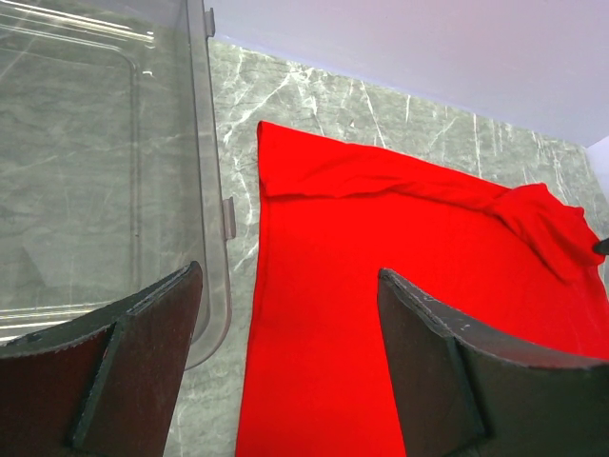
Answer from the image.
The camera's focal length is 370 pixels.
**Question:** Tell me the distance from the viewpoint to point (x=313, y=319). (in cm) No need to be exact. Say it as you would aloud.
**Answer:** thirty-nine centimetres

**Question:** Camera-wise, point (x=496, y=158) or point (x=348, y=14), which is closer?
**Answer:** point (x=348, y=14)

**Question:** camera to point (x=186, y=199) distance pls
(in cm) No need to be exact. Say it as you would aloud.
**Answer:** thirty-eight centimetres

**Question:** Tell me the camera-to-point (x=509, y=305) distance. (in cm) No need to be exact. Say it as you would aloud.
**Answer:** fifty-one centimetres

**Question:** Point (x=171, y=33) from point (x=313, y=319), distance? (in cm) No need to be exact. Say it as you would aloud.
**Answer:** thirty-eight centimetres

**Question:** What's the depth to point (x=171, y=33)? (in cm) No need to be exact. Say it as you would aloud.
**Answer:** forty-six centimetres

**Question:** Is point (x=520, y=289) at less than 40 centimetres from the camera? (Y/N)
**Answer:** N

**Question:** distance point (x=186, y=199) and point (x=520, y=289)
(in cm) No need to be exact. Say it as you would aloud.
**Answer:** forty-eight centimetres

